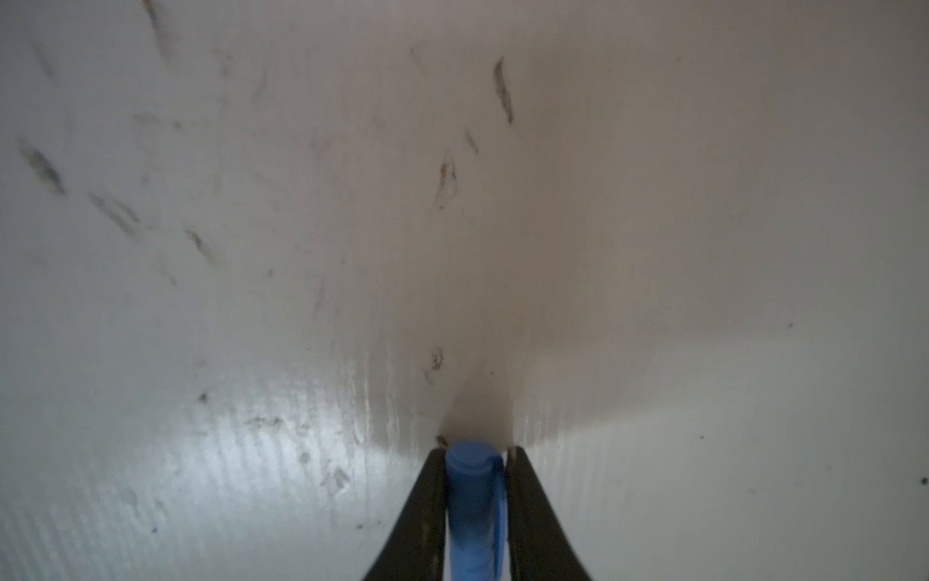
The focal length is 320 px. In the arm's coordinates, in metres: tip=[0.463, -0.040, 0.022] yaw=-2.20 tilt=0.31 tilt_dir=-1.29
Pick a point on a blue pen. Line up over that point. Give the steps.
Blue pen: pixel (472, 502)
Where the gripper would land: (472, 467)
Offset right in the picture ~ -0.002 m
Offset up in the picture ~ -0.002 m
Picture right, in the arm's axes = (cos(yaw), sin(yaw)) = (cos(-2.20), sin(-2.20)) = (-0.589, -0.808)
Picture up, in the arm's axes = (-sin(yaw), cos(yaw)) = (0.808, -0.589)
Move = offset right * picture right + offset up * picture up = -0.002 * (-0.589, -0.808) + (-0.002) * (0.808, -0.589) = (0.000, 0.003) m
New position = tip + move = (0.463, -0.040) + (0.000, 0.003) = (0.463, -0.037) m
Distance to move = sqrt(0.000**2 + 0.003**2) = 0.003 m
Lined up before the move (within 0.02 m)? 0.003 < 0.02, so yes
